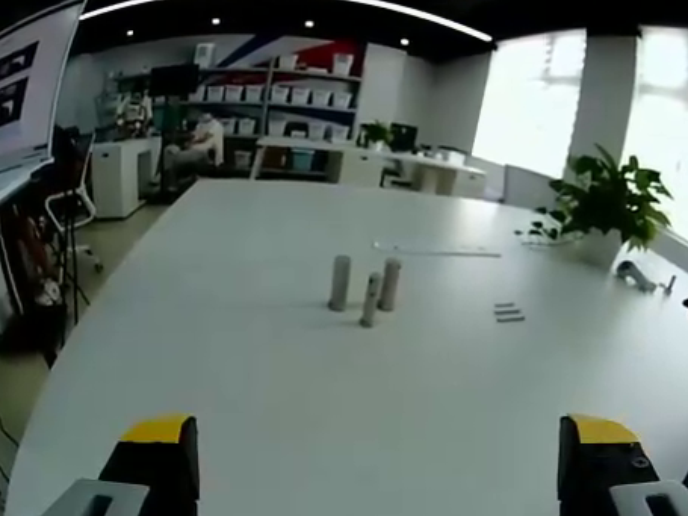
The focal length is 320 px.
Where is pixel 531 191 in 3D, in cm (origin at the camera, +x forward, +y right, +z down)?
(159.1, 106.6, -40.3)

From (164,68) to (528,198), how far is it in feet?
12.614

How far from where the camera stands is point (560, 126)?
2.537 m

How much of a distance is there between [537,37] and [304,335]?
4.282 m

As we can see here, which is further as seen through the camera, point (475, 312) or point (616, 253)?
point (616, 253)

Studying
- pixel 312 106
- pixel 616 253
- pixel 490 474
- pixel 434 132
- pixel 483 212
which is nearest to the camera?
pixel 490 474

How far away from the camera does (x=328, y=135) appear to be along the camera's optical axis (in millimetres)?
4846

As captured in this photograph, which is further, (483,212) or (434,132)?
(434,132)

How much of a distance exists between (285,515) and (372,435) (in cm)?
9.7

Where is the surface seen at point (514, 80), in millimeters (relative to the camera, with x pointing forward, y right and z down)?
(3139, 2054, -2270)

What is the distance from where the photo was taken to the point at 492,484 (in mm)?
177

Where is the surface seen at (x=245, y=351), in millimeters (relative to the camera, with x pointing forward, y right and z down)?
(296, -98, 91)

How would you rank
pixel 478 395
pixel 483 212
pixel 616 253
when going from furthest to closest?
pixel 483 212
pixel 616 253
pixel 478 395

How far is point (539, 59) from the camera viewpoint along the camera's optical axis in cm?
268.7

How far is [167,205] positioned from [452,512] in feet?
12.481

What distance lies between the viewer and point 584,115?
212.6cm

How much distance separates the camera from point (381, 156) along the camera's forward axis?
2.896 metres

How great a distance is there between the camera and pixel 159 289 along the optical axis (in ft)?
1.220

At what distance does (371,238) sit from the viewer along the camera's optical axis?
0.635m

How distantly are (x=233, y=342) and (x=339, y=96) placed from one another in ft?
16.649

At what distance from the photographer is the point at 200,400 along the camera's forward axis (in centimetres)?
23.1

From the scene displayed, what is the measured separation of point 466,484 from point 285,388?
171 mm

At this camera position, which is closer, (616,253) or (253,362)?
(253,362)
